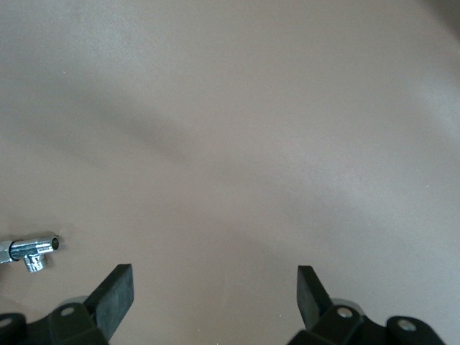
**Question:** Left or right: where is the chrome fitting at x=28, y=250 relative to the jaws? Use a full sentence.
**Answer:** With respect to the fingers, the chrome fitting at x=28, y=250 is located on the left.

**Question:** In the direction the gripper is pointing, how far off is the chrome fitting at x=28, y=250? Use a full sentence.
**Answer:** The fingertips would draw level with the chrome fitting at x=28, y=250 after a forward move of 14.7 centimeters.

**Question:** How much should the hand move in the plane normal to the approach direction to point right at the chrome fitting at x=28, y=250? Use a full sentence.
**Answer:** The alignment correction needed for the chrome fitting at x=28, y=250 in the gripper's own frame is 22.2 centimeters to the left and 3.6 centimeters down.

